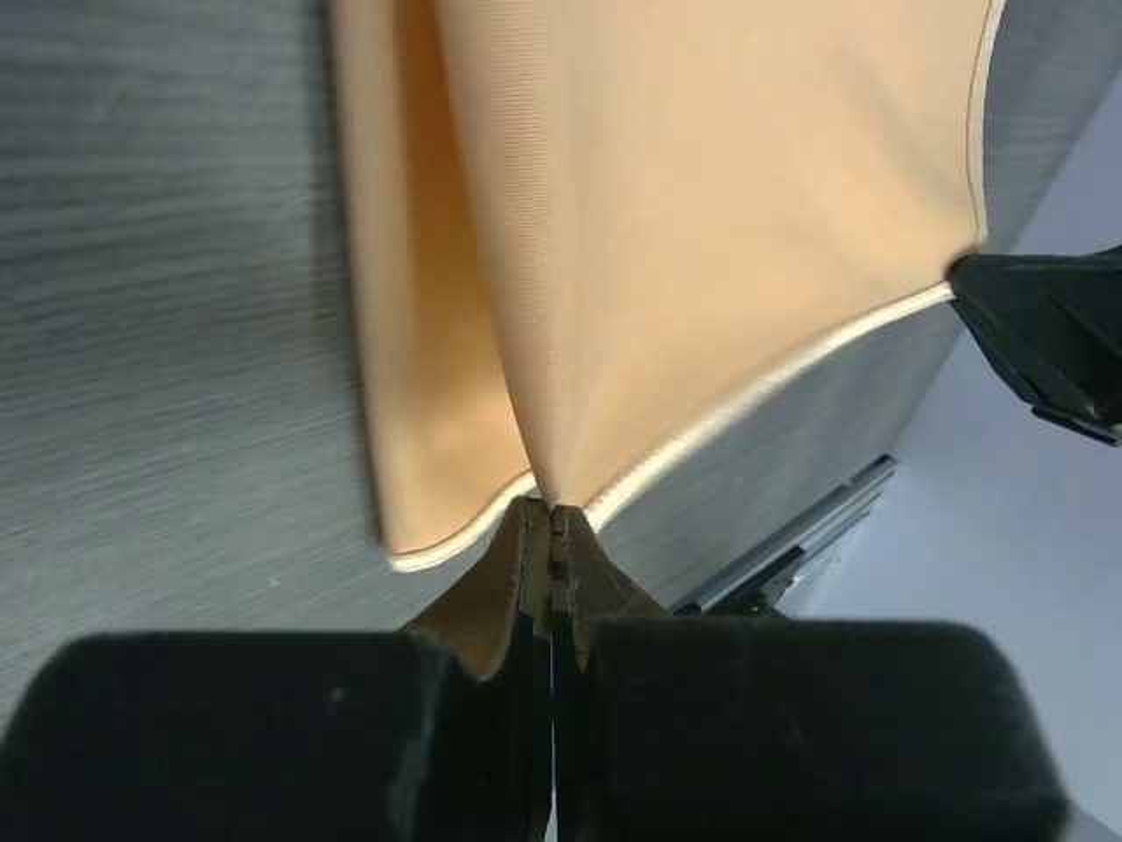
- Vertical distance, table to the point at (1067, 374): 10.7 centimetres.
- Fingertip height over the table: 5.4 centimetres.
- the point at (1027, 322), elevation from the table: 8.5 centimetres.
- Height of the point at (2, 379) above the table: 0.0 centimetres.
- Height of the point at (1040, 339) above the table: 9.2 centimetres.
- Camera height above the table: 12.4 centimetres.
